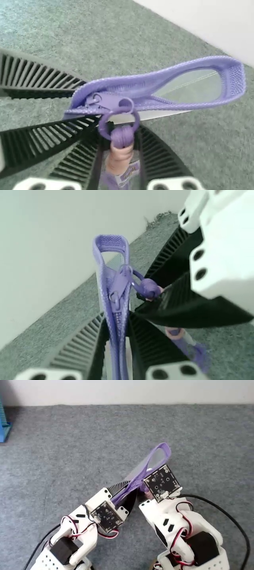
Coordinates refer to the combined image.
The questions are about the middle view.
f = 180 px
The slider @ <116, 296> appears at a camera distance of 11.7 cm.
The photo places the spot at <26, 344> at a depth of 30.6 cm.
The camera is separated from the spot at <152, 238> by 44.4 cm.
